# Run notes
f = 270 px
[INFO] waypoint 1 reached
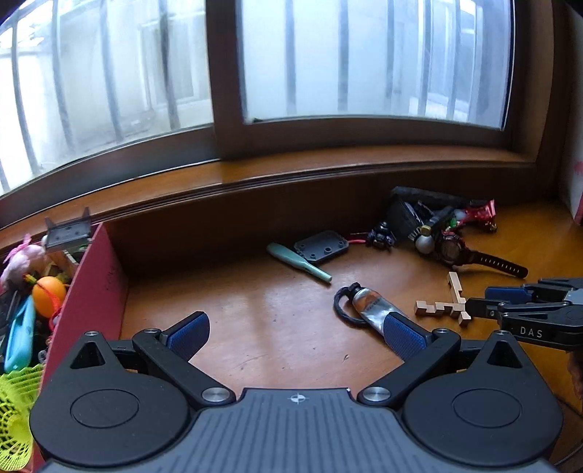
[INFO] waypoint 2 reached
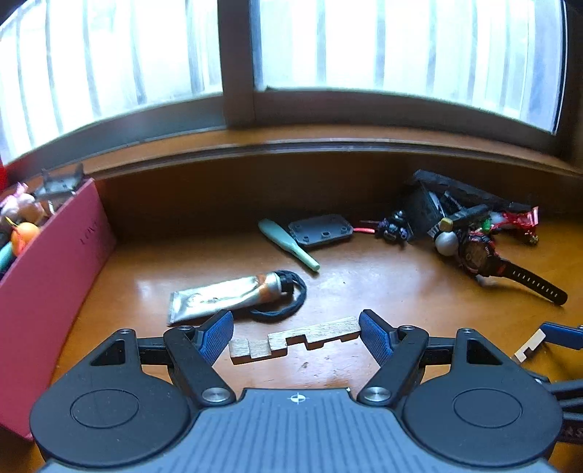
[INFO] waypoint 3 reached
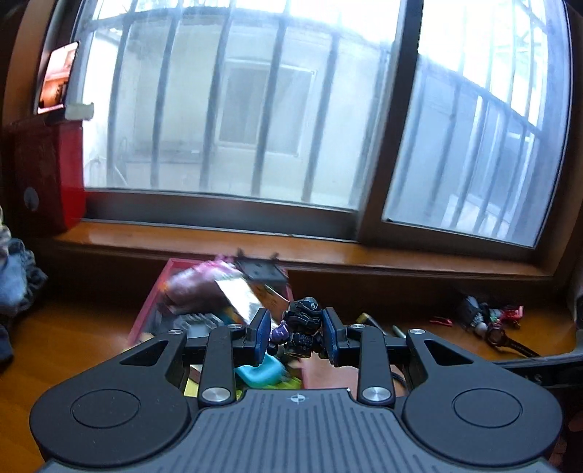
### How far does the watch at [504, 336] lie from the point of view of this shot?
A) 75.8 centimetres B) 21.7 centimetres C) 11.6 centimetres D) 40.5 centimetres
D)

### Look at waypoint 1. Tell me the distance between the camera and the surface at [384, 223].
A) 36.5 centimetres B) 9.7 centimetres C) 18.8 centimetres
A)

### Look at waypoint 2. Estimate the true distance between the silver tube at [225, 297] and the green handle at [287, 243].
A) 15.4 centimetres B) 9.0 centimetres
B)

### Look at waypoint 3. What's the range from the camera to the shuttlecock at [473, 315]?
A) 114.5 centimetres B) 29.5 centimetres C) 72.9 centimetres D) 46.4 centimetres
D)

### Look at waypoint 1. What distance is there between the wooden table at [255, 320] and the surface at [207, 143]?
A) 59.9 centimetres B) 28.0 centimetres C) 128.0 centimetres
B)

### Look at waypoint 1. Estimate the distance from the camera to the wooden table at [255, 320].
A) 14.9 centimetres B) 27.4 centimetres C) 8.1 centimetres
B)

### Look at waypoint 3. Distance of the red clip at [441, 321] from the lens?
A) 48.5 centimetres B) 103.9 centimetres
A)

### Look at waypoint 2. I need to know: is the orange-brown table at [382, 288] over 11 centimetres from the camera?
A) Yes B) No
A)

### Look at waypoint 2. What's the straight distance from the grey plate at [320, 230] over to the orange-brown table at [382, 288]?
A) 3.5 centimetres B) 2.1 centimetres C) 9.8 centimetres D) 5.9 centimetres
C)

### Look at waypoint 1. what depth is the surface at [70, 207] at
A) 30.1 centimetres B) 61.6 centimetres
A)

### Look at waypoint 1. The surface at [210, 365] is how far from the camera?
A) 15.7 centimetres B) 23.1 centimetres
B)

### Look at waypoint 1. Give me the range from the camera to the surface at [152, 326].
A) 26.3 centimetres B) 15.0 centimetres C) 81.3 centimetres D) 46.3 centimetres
A)

